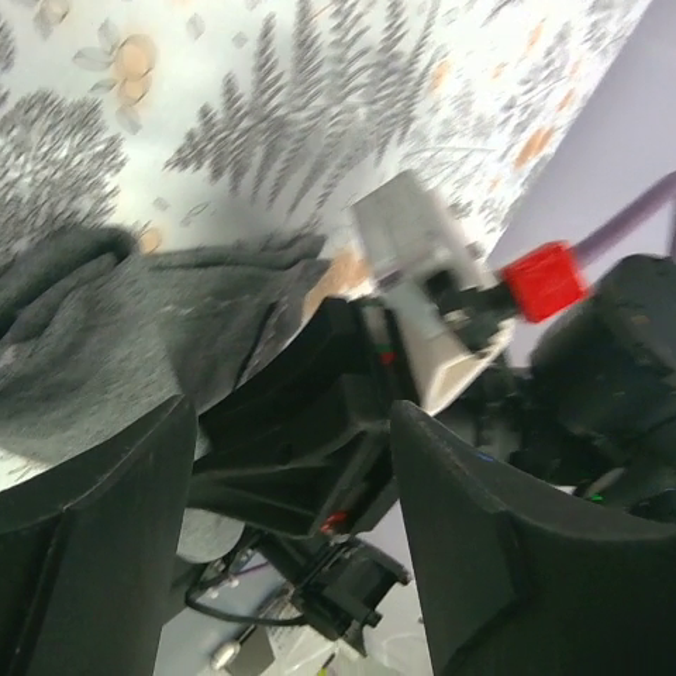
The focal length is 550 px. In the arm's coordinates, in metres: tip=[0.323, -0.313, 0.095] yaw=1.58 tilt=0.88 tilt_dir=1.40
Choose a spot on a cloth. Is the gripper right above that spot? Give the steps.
Cloth: pixel (42, 359)
Spot straight below the gripper: (145, 296)
Offset right in the picture ≈ -0.035 m
Offset up in the picture ≈ 0.002 m
Picture right, in the arm's axes = (cos(yaw), sin(yaw)) = (cos(1.58), sin(1.58)) = (-0.009, 1.000)
Picture up, in the arm's axes = (-sin(yaw), cos(yaw)) = (-1.000, -0.009)
Move = offset right · picture right + offset up · picture up = -0.035 · (-0.009, 1.000) + 0.002 · (-1.000, -0.009) = (-0.002, -0.035) m
New position = tip + move = (0.323, -0.313) + (-0.002, -0.035) = (0.321, -0.348) m
Distance to move = √((-0.002)² + (-0.035)²) = 0.035 m
Lined up (within 0.02 m)? 0.035 ≥ 0.02, so no
